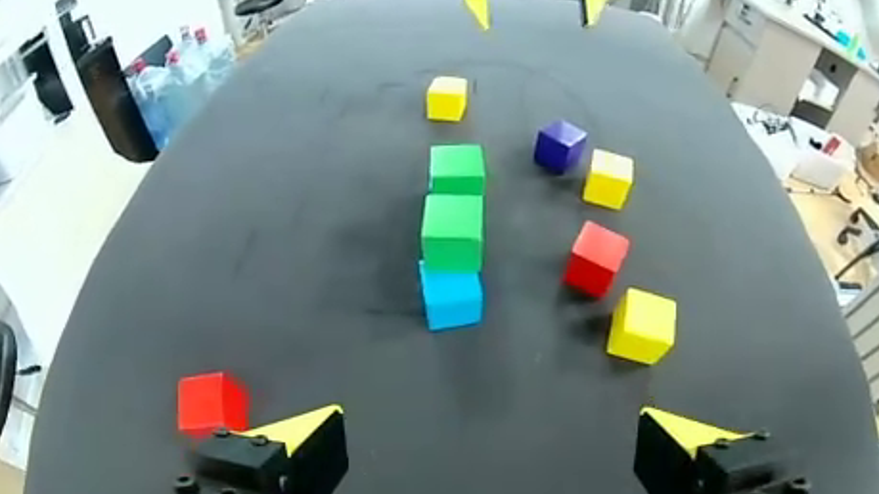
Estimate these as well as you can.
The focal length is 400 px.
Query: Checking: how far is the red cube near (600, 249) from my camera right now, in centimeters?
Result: Around 23.8 centimeters.
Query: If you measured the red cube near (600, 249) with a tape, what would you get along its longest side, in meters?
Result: Around 0.042 meters.
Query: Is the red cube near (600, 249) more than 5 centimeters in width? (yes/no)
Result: No.
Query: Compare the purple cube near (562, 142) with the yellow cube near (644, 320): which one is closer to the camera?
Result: The yellow cube.
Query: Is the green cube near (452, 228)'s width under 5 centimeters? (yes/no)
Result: Yes.
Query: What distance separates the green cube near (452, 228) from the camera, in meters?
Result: Around 0.201 meters.
